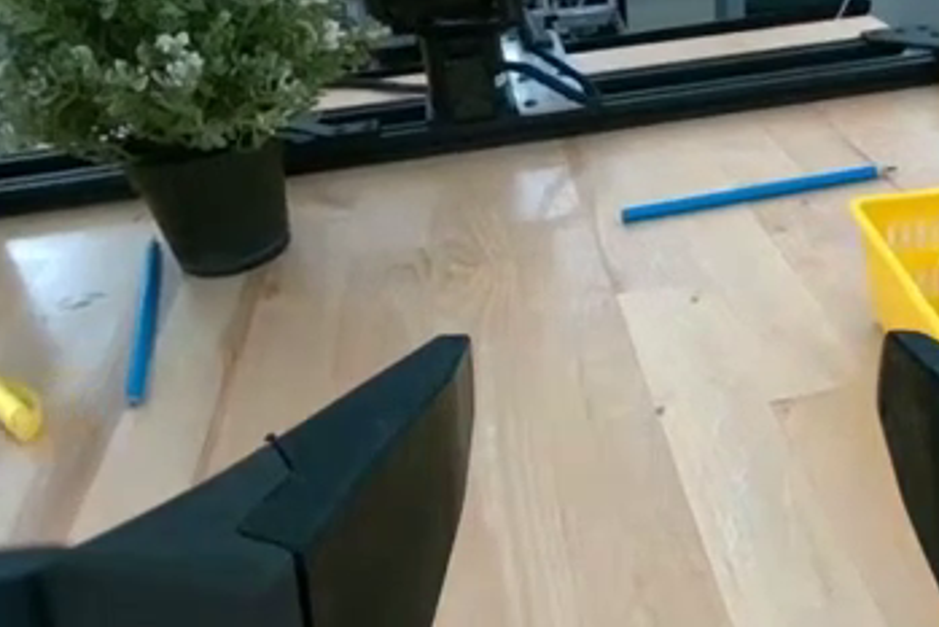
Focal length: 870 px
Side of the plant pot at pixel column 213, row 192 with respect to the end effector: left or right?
Left.
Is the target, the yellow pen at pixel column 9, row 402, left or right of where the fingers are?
Left.
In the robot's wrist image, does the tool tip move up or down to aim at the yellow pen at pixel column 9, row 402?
Down.
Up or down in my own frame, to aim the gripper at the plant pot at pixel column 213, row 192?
Down.
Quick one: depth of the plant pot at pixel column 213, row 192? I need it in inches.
18.0 inches.
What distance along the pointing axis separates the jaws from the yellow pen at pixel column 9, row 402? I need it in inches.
9.6 inches.
